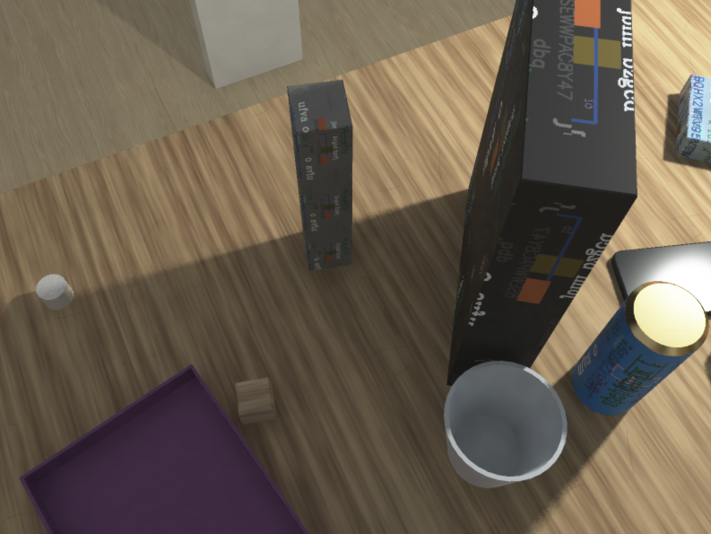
What's the distance to the cup at [503, 424] from the camera position?
1: 256mm
2: 547mm
3: 56mm
4: 120mm
Answer: 2
Any idea how far the cup at [503, 424] is from the box at [324, 170]?
1: 240mm
2: 155mm
Answer: 1
Which sits closer to the camera, pixel [307, 450] or the can at [639, 347], in this frame?
1: the can at [639, 347]
2: pixel [307, 450]
Answer: 1
